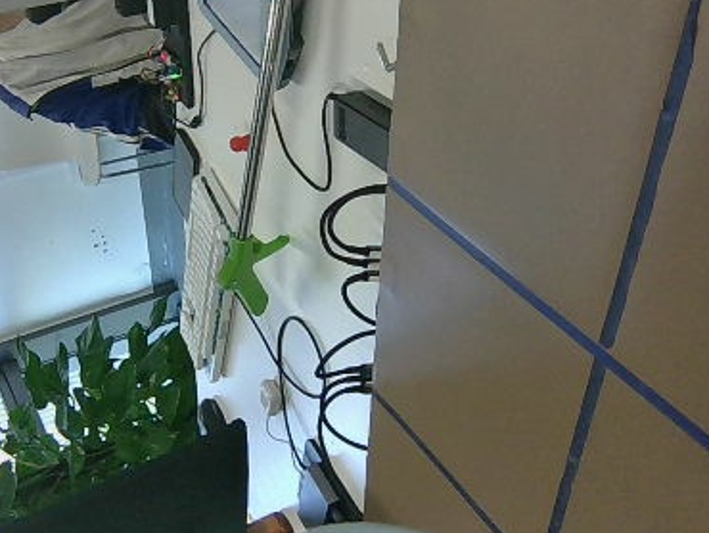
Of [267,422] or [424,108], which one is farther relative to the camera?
[267,422]

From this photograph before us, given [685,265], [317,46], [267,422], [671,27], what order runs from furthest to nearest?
[267,422] → [317,46] → [685,265] → [671,27]

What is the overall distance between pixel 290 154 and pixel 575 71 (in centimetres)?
55.0

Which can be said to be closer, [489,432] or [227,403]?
[489,432]

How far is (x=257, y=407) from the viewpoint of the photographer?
142.2 cm

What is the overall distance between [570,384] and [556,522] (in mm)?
130

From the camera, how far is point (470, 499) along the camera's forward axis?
0.79 m

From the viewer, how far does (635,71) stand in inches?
18.95

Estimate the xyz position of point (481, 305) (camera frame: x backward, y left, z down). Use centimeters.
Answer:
(-67.4, -9.4, 2.9)

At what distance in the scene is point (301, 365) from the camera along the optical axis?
47.41 inches

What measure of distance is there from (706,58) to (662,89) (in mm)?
32

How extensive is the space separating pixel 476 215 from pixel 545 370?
0.12 meters

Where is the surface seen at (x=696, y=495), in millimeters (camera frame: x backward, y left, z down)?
(-547, -200, 135)

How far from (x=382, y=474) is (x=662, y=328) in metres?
0.47

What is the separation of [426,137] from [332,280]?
0.40 meters

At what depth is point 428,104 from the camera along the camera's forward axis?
0.65m

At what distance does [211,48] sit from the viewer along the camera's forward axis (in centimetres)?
113.8

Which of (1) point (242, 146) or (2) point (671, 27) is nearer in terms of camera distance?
(2) point (671, 27)

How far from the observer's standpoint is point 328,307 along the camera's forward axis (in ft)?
3.53

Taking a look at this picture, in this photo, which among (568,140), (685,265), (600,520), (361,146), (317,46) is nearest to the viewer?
(685,265)

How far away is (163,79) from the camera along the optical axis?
1.26 metres

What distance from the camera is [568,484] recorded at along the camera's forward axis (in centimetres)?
65.2

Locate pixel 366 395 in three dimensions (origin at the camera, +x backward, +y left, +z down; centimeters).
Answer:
(-98.4, -1.3, 14.2)
